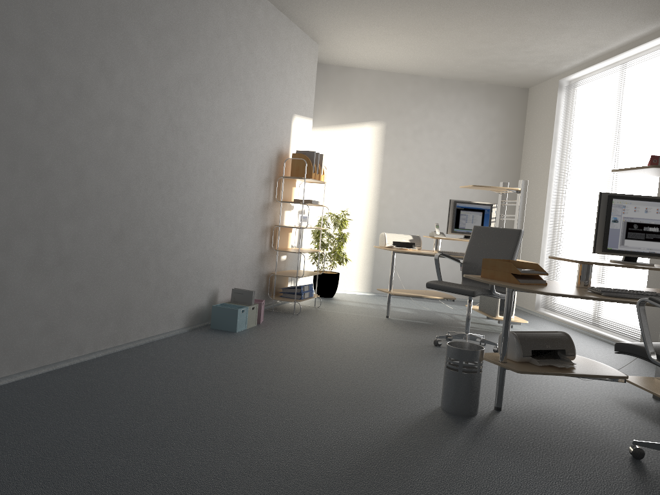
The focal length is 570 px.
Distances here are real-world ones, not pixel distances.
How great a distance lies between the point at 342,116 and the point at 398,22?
2.00 meters

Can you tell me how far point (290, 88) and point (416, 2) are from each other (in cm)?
159

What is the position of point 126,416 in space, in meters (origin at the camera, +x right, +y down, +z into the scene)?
(-0.96, 0.80, 2.70)

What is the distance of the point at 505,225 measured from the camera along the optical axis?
7.94m

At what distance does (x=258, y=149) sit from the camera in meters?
5.49

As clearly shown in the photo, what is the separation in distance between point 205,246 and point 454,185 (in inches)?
164

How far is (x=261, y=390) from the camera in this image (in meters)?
3.26

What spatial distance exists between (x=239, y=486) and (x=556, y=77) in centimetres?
665

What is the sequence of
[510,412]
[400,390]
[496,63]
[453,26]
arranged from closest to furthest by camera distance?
[510,412], [400,390], [453,26], [496,63]

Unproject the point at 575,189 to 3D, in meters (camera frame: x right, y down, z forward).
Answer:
(2.94, -0.70, 6.85)

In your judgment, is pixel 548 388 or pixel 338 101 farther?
pixel 338 101

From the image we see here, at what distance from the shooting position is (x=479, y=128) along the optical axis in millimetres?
7802

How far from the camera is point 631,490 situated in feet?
7.79

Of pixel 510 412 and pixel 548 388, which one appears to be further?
pixel 548 388

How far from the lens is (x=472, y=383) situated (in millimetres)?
3111

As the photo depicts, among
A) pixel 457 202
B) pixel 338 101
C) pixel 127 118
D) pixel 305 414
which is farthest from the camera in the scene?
pixel 338 101

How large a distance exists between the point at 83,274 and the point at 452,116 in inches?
222

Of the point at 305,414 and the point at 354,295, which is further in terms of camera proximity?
the point at 354,295

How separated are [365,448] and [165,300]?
2310mm

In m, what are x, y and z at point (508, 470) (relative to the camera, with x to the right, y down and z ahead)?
(0.77, 0.96, 2.46)

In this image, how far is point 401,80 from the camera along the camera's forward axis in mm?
7616

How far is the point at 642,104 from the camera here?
5596mm

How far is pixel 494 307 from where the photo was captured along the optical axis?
5827 mm
